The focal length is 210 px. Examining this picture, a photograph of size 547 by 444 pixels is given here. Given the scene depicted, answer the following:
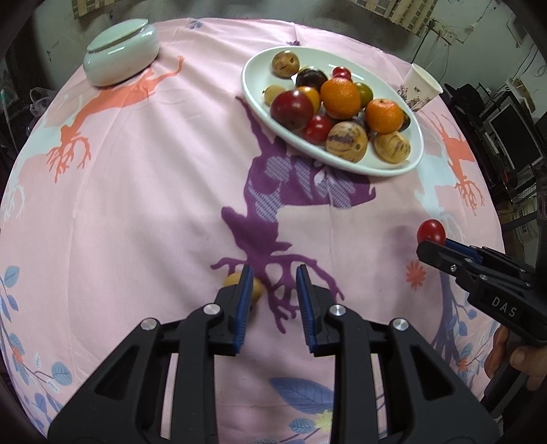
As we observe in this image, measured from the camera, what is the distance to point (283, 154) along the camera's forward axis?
0.205 metres

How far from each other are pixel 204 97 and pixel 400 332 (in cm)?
27.9

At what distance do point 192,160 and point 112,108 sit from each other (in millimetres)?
166

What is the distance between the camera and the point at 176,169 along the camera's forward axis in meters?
0.179

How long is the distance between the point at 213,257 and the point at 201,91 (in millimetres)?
204

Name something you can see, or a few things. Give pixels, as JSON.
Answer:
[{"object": "small yellow fruit", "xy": [232, 279]}]

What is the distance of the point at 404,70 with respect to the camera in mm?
366

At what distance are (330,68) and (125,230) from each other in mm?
360

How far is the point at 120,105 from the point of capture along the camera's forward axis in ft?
0.634

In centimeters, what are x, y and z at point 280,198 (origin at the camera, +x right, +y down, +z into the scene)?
(0.6, -1.7, 18.6)

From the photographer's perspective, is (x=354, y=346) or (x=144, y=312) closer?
(x=354, y=346)

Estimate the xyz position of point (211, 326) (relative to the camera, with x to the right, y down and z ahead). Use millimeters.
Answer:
(-24, 42, 71)

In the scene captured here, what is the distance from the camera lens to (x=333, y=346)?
0.217 ft

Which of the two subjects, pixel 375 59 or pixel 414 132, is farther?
pixel 375 59

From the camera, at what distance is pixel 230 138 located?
20.0cm

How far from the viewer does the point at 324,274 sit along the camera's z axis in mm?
170

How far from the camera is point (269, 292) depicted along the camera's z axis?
0.519 feet

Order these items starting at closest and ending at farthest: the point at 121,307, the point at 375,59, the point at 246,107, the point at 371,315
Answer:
the point at 121,307 → the point at 371,315 → the point at 246,107 → the point at 375,59
